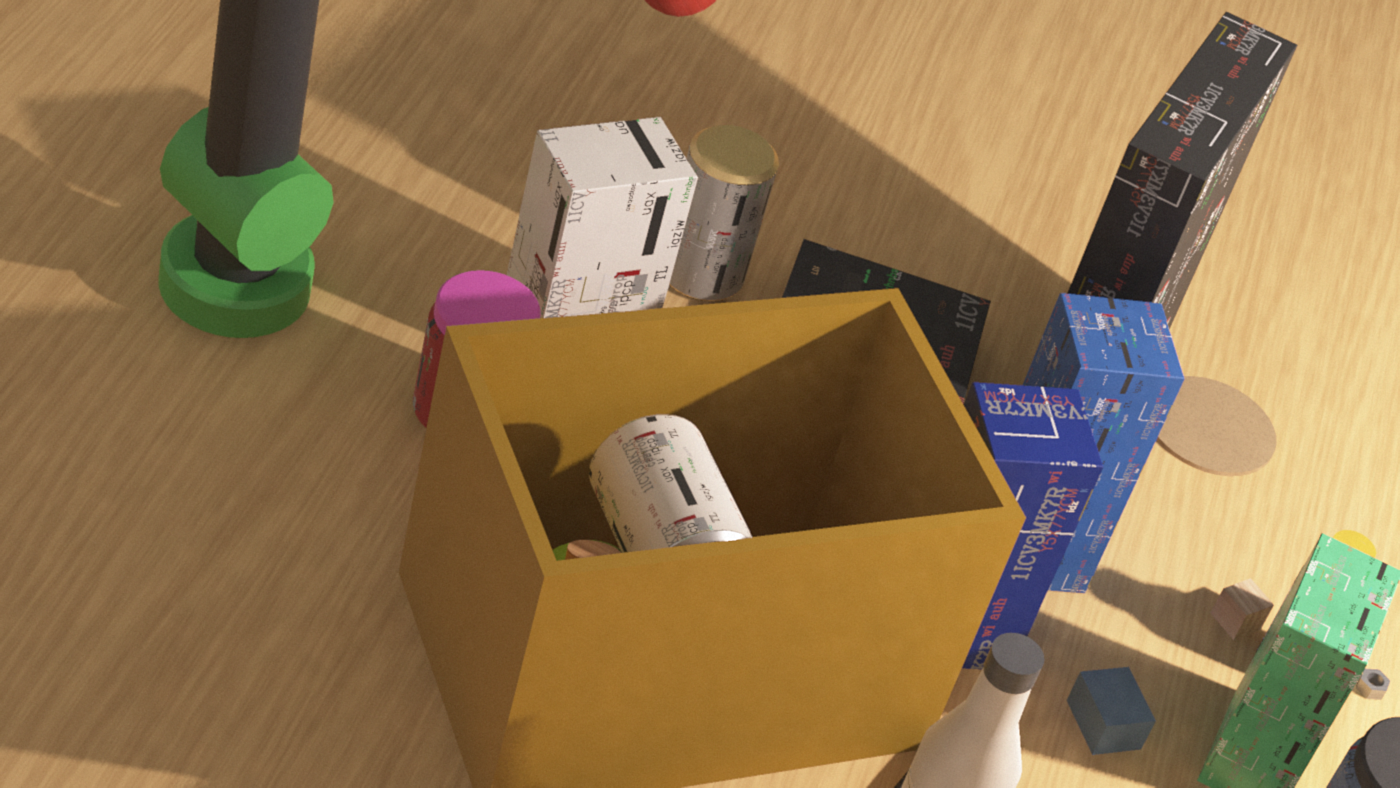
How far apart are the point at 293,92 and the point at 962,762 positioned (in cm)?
62.6

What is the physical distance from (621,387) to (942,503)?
0.694 feet

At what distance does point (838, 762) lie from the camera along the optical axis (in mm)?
1669

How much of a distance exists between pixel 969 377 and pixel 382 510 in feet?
1.453

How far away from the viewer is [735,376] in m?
1.664

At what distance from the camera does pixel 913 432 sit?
1648 mm

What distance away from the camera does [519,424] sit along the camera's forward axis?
162.8 cm

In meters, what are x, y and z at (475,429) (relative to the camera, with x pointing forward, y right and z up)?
(1.524, -0.130, -0.021)

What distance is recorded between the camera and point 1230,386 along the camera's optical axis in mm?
2014

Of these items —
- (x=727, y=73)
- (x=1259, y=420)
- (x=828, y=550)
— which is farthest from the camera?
(x=727, y=73)

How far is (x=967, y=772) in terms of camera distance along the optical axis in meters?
1.484

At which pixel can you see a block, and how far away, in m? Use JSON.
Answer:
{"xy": [1110, 710], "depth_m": 1.709}

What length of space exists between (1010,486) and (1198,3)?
0.921 meters

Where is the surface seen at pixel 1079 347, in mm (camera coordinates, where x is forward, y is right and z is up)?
(1683, 243, 30)

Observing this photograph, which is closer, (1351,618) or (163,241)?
(1351,618)

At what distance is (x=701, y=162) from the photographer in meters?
1.886

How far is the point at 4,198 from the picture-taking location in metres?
1.883

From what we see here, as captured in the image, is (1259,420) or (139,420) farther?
(1259,420)

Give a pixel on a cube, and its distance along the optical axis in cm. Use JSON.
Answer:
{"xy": [1242, 609], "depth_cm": 180.8}
